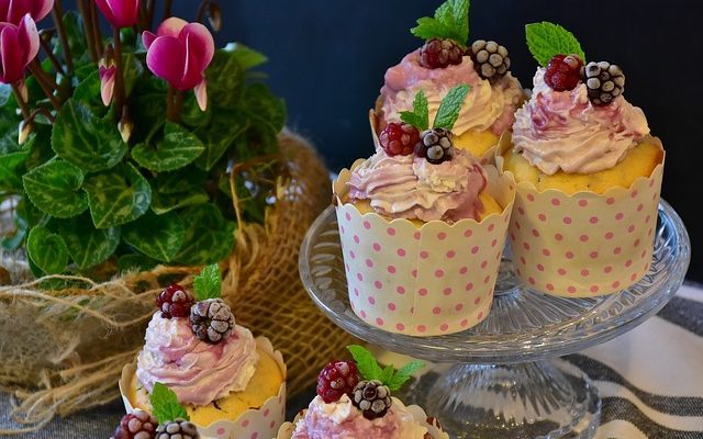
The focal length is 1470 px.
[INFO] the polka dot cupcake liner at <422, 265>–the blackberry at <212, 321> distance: 8.8 cm.
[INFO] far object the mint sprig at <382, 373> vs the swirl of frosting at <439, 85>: The swirl of frosting.
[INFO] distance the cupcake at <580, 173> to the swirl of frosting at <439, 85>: 8.5 cm.
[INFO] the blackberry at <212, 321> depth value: 59.4 cm.
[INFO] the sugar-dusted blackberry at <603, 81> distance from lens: 58.3 cm.
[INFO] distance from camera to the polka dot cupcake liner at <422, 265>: 58.2 cm.
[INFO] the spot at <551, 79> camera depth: 59.2 cm.
